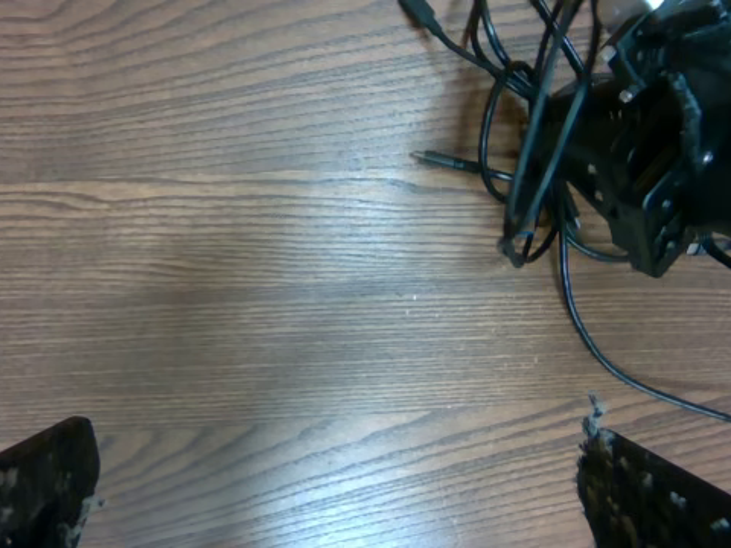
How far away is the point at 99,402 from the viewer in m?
0.308

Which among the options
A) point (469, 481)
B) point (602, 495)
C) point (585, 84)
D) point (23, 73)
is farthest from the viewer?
point (469, 481)

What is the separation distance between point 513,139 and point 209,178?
0.202 m

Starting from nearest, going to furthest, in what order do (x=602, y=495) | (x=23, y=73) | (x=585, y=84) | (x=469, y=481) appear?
(x=602, y=495) → (x=585, y=84) → (x=23, y=73) → (x=469, y=481)

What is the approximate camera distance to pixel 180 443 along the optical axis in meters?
0.318

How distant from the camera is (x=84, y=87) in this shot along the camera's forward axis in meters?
0.293

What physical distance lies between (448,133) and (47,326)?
0.284 m

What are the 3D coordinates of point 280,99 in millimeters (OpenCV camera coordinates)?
(-54, -110, 311)

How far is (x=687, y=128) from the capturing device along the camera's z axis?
0.208 metres

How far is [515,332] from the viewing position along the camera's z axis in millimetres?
345

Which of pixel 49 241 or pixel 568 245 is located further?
pixel 568 245

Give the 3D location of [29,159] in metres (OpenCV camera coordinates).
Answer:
(-0.205, -0.070, 0.292)

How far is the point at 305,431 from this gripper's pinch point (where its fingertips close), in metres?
0.247

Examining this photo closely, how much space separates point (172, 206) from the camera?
306mm

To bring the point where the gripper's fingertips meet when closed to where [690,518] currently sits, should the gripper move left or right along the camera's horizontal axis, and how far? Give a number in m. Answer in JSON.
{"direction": "right", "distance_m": 0.049}

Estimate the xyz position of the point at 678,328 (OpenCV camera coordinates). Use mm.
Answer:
(225, 39, 363)

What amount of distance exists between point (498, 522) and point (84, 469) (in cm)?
33.5

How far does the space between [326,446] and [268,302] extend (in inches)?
4.15

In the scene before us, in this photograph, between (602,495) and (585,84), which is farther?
(585,84)

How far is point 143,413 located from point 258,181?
6.55 inches

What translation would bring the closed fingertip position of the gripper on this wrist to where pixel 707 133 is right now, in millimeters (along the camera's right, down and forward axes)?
(146, -92, 113)

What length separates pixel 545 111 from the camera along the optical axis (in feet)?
0.948

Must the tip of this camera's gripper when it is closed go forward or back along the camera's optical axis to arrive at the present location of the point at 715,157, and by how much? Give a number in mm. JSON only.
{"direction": "forward", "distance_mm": 115}

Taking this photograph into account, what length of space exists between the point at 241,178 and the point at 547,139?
183 mm

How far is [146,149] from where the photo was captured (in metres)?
0.301

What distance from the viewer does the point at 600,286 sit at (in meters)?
0.352

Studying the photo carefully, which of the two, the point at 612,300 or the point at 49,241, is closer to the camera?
the point at 49,241
